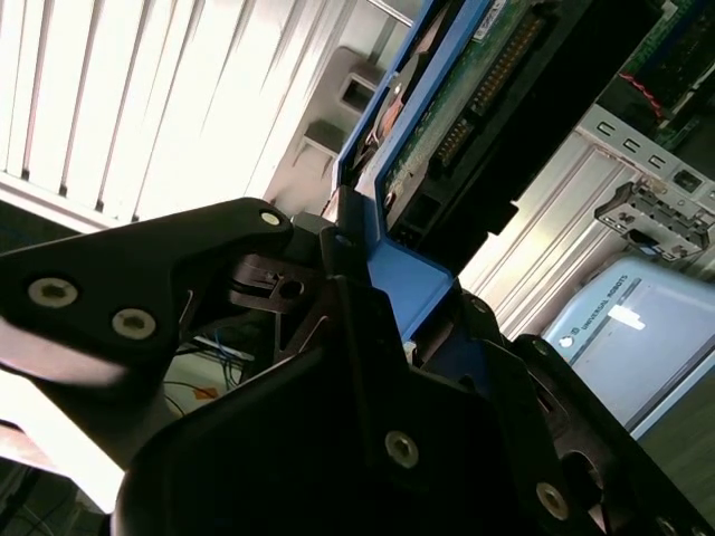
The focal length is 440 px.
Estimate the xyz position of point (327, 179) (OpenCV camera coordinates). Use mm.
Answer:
(-29, -89, 460)

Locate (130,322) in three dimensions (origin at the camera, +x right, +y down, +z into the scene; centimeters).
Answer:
(-3.5, 0.9, 6.8)

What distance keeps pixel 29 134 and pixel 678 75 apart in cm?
60.5

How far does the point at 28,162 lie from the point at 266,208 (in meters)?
0.493

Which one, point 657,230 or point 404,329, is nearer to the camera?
point 404,329

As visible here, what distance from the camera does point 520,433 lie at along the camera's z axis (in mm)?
81

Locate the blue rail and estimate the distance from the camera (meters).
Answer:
(408,274), 0.124 meters

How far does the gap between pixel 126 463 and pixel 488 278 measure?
1.663 ft

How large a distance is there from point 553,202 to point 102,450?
0.496 m

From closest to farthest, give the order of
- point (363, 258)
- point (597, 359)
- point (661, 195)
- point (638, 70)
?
1. point (363, 258)
2. point (661, 195)
3. point (638, 70)
4. point (597, 359)

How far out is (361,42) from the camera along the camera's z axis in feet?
1.320

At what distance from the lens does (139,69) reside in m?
0.418

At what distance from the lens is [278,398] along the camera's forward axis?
72mm

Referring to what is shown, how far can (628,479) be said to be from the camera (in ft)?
0.293

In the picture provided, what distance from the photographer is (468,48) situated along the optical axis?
0.129 meters

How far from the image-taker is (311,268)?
0.360 ft

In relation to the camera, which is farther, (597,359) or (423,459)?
(597,359)

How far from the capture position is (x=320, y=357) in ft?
0.273
